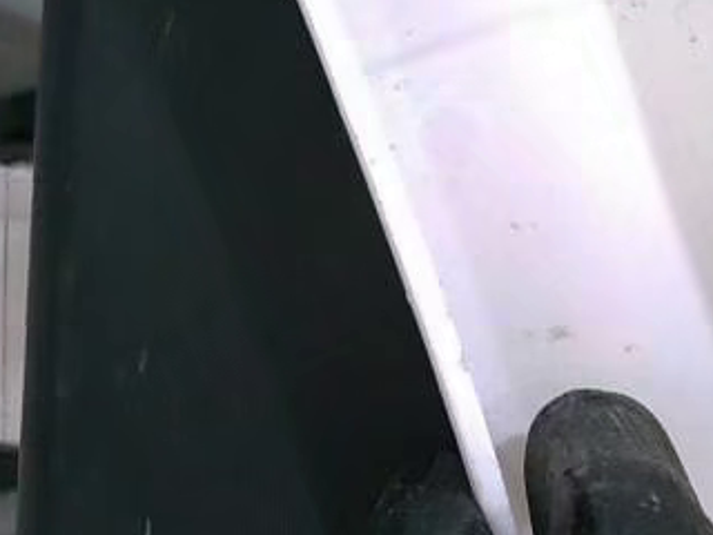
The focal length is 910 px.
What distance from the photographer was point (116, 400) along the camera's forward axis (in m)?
0.141

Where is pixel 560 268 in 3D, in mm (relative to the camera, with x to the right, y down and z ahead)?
(30, 0, 132)

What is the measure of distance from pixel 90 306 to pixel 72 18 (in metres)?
0.051

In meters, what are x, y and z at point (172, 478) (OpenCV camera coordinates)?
(-0.028, 0.032, 0.137)

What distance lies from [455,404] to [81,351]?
7.7 centimetres

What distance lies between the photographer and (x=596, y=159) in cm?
13.7

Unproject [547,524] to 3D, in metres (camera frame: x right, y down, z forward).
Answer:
(0.016, 0.022, 0.075)

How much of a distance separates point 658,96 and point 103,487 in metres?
0.103

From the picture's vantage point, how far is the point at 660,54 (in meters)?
0.141

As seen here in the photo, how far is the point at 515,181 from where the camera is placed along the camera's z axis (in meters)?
0.136

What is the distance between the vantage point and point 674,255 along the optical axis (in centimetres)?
13.3

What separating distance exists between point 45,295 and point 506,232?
2.89 inches

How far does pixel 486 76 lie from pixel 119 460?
8.0 cm

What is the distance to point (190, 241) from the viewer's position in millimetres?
148

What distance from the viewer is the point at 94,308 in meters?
0.146

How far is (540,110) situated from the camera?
0.139 meters

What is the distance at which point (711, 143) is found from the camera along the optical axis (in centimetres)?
13.7
